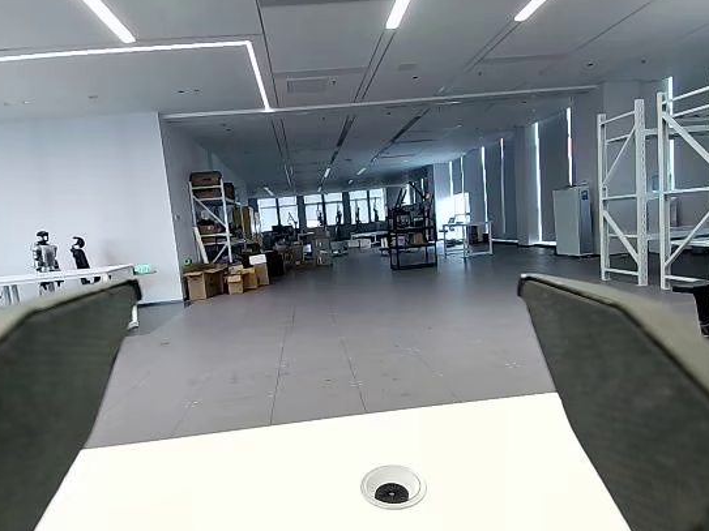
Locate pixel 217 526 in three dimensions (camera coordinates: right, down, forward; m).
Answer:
(-0.122, 0.233, 0.345)

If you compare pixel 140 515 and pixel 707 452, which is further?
pixel 140 515

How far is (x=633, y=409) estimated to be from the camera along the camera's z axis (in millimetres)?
61

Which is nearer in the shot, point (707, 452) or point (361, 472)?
point (707, 452)

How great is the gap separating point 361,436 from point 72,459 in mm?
460

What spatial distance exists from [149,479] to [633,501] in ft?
1.61

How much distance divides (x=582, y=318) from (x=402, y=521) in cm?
33.9

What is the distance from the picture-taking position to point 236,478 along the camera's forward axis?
41.8 cm

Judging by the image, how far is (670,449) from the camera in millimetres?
55

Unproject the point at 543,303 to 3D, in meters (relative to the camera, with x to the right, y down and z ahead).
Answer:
(0.041, 0.008, 0.085)

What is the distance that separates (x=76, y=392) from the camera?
0.07m

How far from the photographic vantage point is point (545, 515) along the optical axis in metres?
0.33

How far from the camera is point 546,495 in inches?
14.06

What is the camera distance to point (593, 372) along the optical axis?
0.07m

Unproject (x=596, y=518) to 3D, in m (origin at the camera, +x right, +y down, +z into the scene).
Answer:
(0.202, 0.212, 0.322)

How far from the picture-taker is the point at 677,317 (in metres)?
0.06

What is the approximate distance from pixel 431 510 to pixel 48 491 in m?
0.36

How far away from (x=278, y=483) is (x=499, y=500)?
217 mm

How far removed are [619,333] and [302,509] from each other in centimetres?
38.0

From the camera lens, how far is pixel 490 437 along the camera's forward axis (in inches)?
18.30

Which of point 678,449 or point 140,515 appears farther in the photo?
point 140,515
